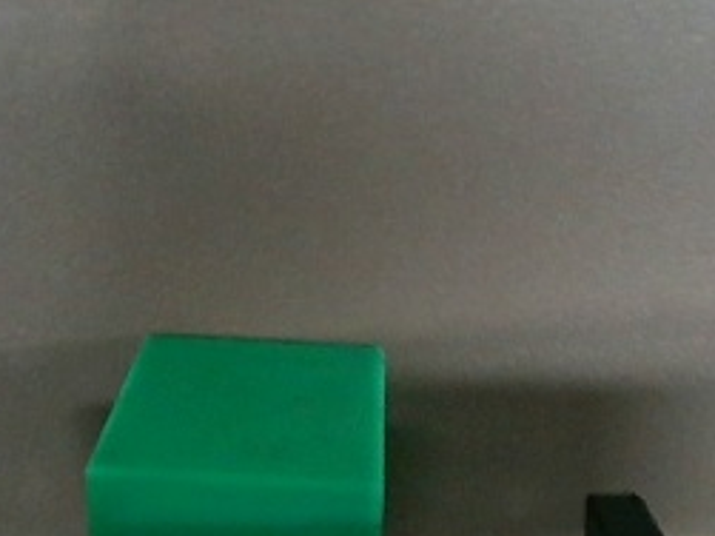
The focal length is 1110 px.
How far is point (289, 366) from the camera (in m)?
0.155
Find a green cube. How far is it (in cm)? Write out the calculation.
Location: (243, 454)
Edge pixels: (89, 518), (382, 534)
Apparent size = √((382 - 89)² + (534 - 518)²) = 293 px
Actual size ≈ 3.5 cm
Depth = focal length · actual size / apparent size = 1110 · 3.5 / 293 = 13.3 cm
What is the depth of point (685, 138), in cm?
15.0
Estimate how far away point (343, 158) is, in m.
0.153
